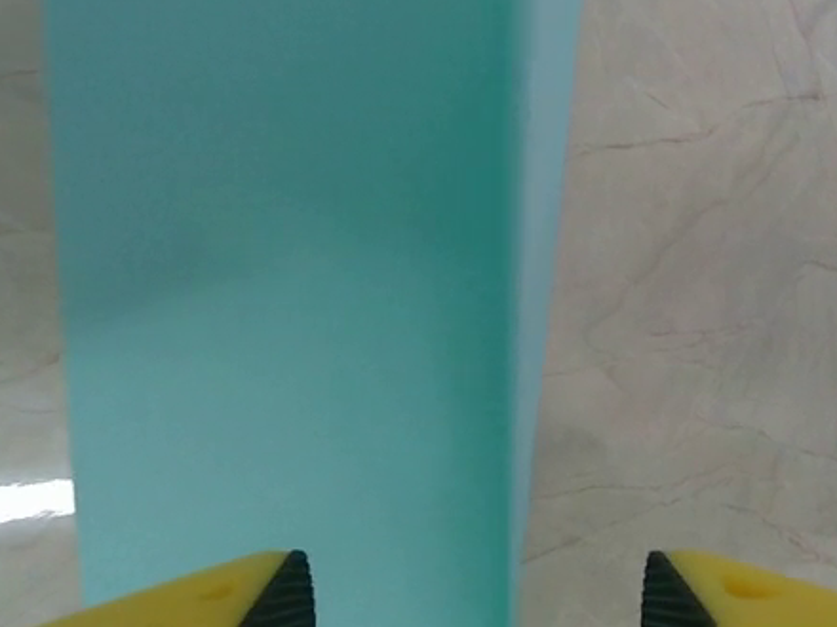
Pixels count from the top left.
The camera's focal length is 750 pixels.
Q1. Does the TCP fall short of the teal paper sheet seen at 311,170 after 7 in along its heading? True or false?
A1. False

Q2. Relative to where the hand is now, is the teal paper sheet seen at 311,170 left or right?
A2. Left

